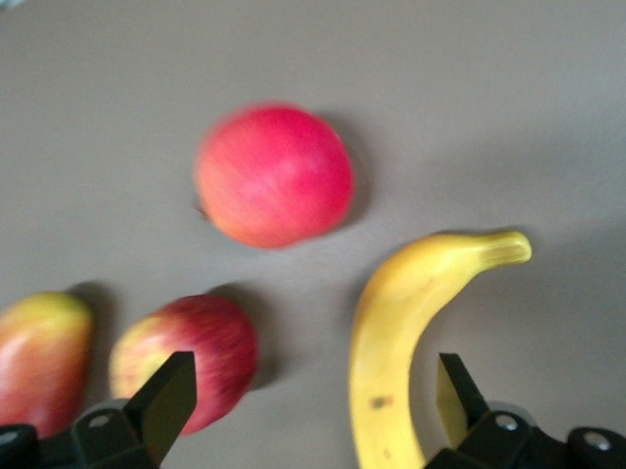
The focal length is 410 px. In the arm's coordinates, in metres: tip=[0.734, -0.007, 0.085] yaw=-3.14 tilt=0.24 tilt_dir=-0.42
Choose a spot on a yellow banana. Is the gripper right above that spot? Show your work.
Yellow banana: at (397, 363)
Going straight down, the gripper lands at: (355, 324)
Error right in the image ≈ 0.028 m
Error up in the image ≈ -0.011 m
Image right, in the arm's axes = (cos(yaw), sin(yaw)) = (cos(-3.14), sin(-3.14)) = (-1.000, -0.002)
Image up, in the arm's axes = (-sin(yaw), cos(yaw)) = (0.002, -1.000)
Move = error right × image right + error up × image up = 0.028 × (-1.000, -0.002) + (-0.011) × (0.002, -1.000) = (-0.028, 0.011) m
Target = tip + move = (0.734, -0.007) + (-0.028, 0.011) = (0.706, 0.004) m
Distance to move = √((-0.028)² + 0.011²) = 0.030 m
Lined up (within 0.02 m)? 0.030 ≥ 0.02, so no
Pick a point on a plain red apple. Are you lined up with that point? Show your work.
Plain red apple: at (276, 173)
Going straight down, the gripper lands at: (355, 324)
Error right in the image ≈ -0.018 m
Error up in the image ≈ 0.082 m
Image right, in the arm's axes = (cos(yaw), sin(yaw)) = (cos(-3.14), sin(-3.14)) = (-1.000, -0.002)
Image up, in the arm's axes = (-sin(yaw), cos(yaw)) = (0.002, -1.000)
Move = error right × image right + error up × image up = -0.018 × (-1.000, -0.002) + 0.082 × (0.002, -1.000) = (0.018, -0.082) m
Target = tip + move = (0.734, -0.007) + (0.018, -0.082) = (0.752, -0.089) m
Distance to move = √(0.018² + (-0.082)²) = 0.084 m
Lined up (within 0.02 m)? 0.084 ≥ 0.02, so no
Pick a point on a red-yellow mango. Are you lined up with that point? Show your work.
Red-yellow mango: at (37, 358)
Going straight down, the gripper lands at: (355, 324)
Error right in the image ≈ -0.187 m
Error up in the image ≈ -0.018 m
Image right, in the arm's axes = (cos(yaw), sin(yaw)) = (cos(-3.14), sin(-3.14)) = (-1.000, -0.002)
Image up, in the arm's axes = (-sin(yaw), cos(yaw)) = (0.002, -1.000)
Move = error right × image right + error up × image up = -0.187 × (-1.000, -0.002) + (-0.018) × (0.002, -1.000) = (0.187, 0.018) m
Target = tip + move = (0.734, -0.007) + (0.187, 0.018) = (0.921, 0.011) m
Distance to move = √(0.187² + 0.018²) = 0.188 m
Lined up (within 0.02 m)? 0.188 ≥ 0.02, so no
